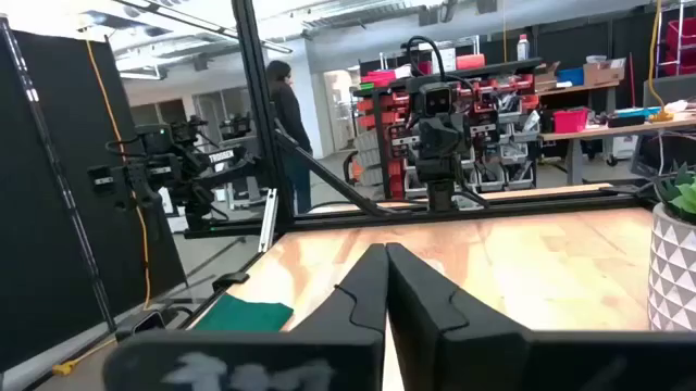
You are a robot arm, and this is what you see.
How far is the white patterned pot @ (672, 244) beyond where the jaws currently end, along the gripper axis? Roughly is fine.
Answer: About 170 millimeters.
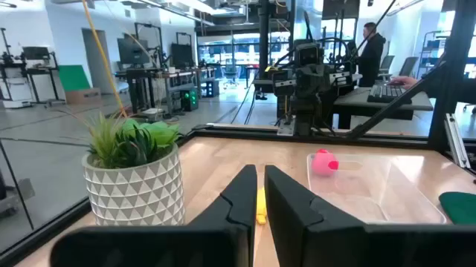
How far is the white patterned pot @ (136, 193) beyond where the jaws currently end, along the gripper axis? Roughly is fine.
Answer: About 163 millimeters.
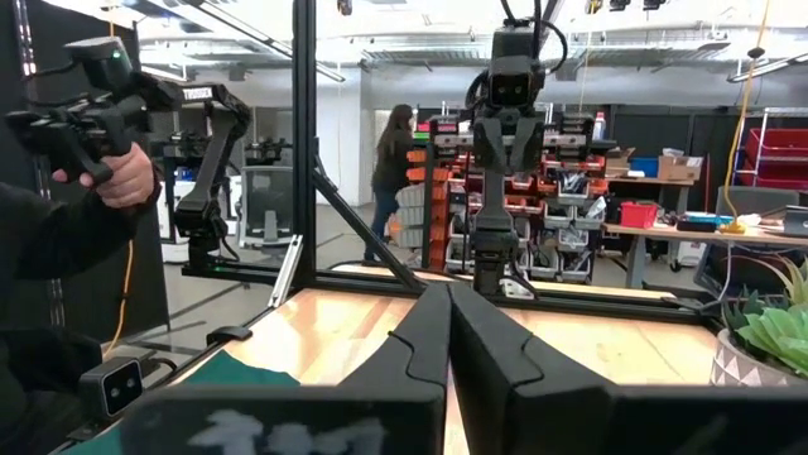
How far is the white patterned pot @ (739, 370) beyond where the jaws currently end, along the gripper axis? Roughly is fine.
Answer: About 158 millimeters.
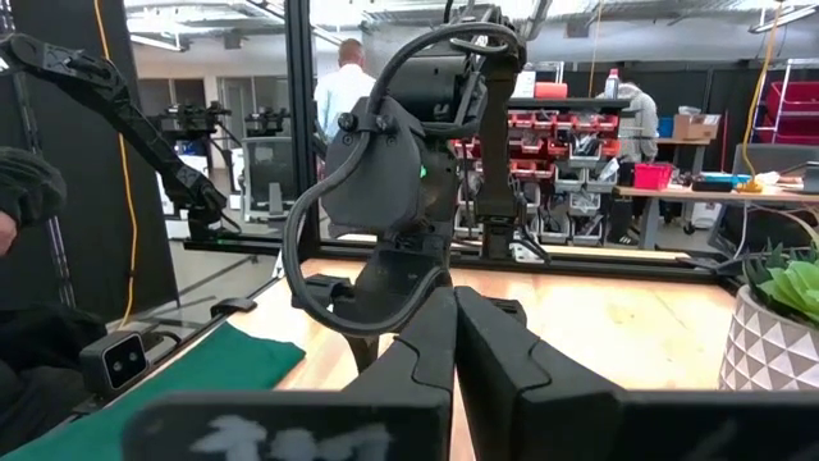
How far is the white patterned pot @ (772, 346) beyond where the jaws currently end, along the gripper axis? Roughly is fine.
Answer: About 150 millimeters.
